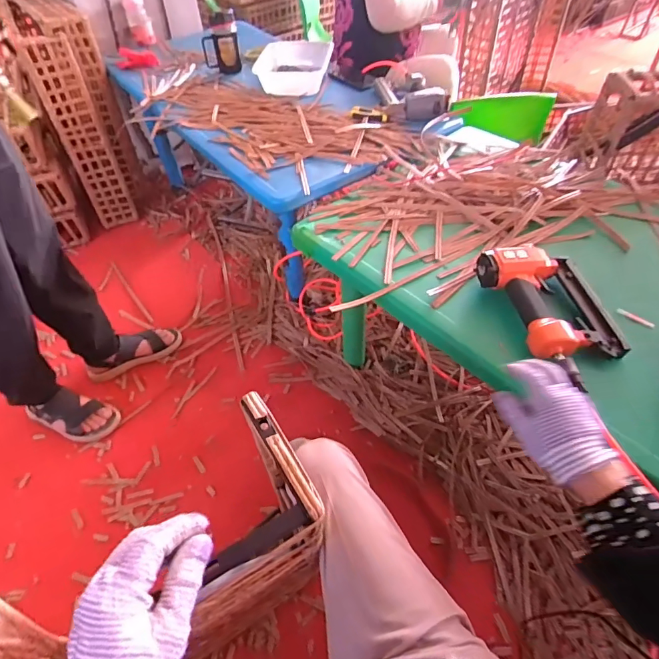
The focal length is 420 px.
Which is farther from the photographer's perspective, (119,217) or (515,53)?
(515,53)

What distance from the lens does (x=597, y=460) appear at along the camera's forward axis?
39.2cm

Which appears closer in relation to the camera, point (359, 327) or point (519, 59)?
point (359, 327)

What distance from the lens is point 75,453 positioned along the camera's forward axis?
1062 mm

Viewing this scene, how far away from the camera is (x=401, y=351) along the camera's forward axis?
1204 mm

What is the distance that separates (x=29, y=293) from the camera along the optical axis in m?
0.928

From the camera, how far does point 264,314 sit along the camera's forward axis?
131.5 centimetres

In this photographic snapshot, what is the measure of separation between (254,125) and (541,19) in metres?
1.479

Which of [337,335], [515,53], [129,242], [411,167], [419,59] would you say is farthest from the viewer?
[515,53]

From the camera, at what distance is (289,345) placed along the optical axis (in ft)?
4.074

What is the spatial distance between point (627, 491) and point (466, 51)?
1.692 meters

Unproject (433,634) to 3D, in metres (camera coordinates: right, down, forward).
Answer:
(0.114, 0.332, 0.461)

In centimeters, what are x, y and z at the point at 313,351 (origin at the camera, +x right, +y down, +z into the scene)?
(-4.5, 6.4, 122.3)

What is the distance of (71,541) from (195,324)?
0.632 m

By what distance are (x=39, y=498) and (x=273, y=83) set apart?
1240 mm

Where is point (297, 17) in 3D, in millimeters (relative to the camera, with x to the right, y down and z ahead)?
(-158, -1524, 2071)

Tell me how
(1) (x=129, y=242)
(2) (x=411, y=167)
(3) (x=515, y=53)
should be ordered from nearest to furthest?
1. (2) (x=411, y=167)
2. (1) (x=129, y=242)
3. (3) (x=515, y=53)

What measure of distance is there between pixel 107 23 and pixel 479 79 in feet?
4.421

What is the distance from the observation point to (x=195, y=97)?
121.1 centimetres

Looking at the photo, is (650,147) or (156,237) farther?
(156,237)

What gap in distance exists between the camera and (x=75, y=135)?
4.556 ft

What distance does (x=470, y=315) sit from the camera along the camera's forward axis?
0.675m

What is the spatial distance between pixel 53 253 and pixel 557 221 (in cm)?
105.6
